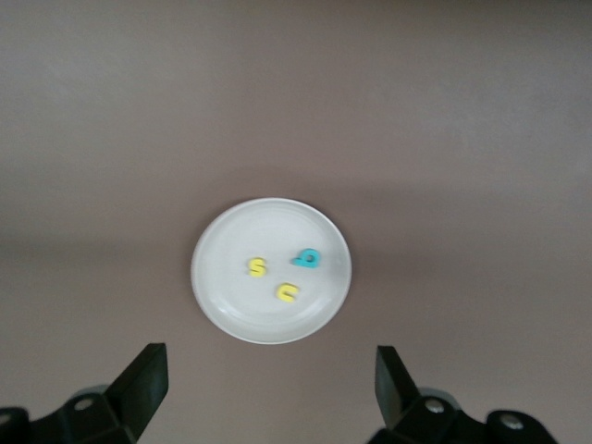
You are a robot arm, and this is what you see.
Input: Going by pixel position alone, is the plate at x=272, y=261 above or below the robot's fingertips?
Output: above
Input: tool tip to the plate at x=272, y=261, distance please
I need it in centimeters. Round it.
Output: about 30 cm
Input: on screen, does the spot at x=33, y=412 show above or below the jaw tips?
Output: below
